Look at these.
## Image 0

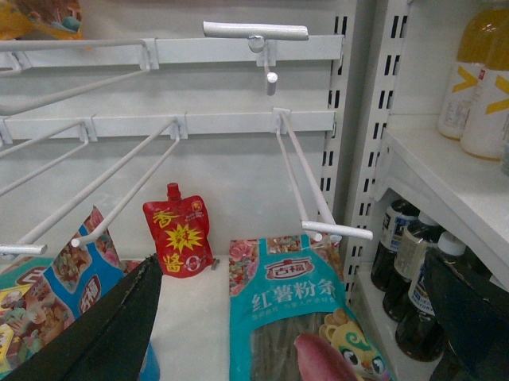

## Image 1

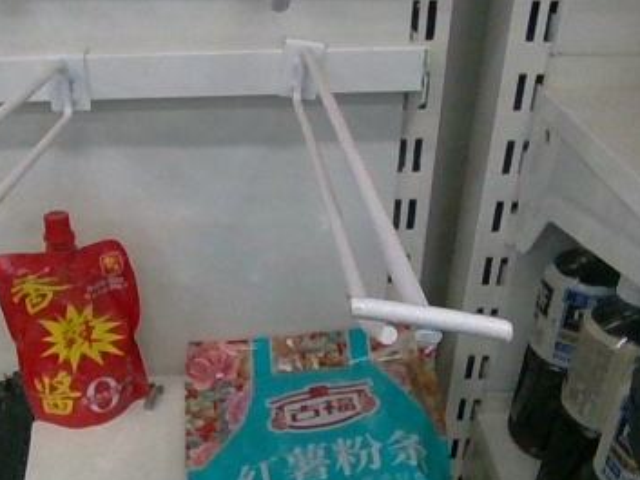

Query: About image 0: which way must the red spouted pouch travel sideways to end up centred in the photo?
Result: right
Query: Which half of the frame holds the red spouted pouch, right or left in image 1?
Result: left
